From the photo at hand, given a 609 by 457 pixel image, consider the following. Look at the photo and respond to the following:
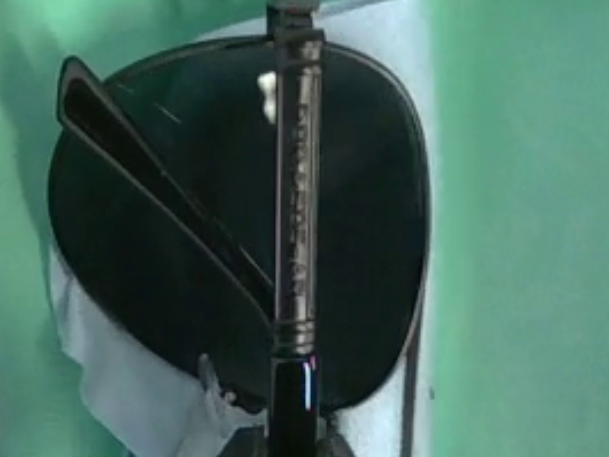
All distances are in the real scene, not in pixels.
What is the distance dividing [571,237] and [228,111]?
0.172 feet

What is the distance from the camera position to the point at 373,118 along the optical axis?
130 millimetres

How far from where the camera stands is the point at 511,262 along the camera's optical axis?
141 millimetres

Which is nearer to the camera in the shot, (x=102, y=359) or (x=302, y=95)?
(x=302, y=95)

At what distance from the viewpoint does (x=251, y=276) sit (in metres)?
0.127

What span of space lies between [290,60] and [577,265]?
0.172 ft

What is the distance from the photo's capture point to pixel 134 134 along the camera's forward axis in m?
0.124

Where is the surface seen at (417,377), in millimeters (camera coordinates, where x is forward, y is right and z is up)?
(147, 19, -25)

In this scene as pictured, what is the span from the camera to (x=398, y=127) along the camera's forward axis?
5.19 inches

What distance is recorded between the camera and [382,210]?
0.438ft

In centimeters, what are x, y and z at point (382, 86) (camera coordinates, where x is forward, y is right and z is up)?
(13.0, 1.1, 2.0)

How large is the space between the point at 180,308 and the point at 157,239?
1.1 cm

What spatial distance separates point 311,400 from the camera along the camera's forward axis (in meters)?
0.120

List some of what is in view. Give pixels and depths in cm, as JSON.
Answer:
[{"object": "light blue cloth", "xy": [125, 409], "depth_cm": 13.9}, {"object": "black thin-framed sunglasses", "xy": [242, 210], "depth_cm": 12.7}, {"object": "open grey-blue case", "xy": [594, 233], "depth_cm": 12.8}]

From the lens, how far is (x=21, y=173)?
13.1cm

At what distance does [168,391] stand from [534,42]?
75 millimetres

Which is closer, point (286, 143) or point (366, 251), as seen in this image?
point (286, 143)

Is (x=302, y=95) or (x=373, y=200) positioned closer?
(x=302, y=95)
